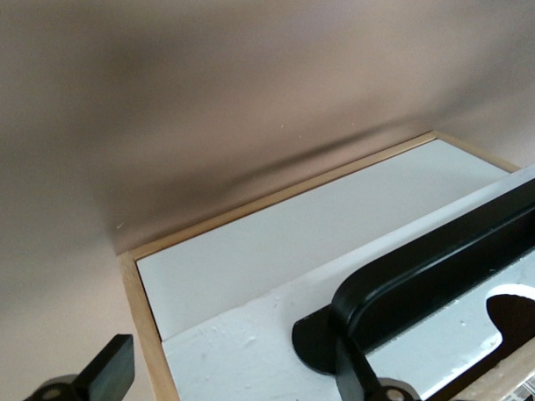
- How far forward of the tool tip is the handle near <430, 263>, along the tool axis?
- 0.4in
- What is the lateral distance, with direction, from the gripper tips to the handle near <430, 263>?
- 3.8in right
